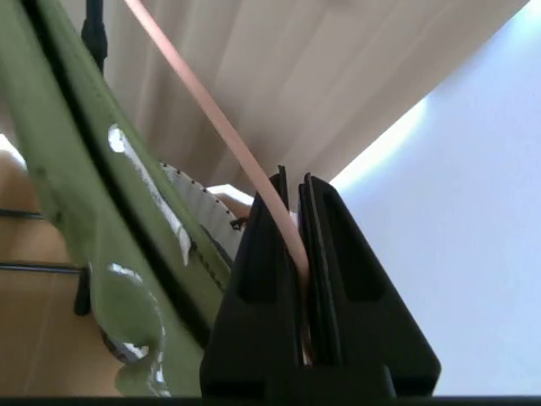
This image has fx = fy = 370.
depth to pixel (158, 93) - 883 millimetres.
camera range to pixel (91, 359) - 958 millimetres.
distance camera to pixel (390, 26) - 752 millimetres.
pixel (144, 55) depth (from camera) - 779 millimetres.
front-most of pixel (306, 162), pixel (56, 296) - Pixel (56, 296).
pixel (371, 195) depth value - 1075 millimetres.
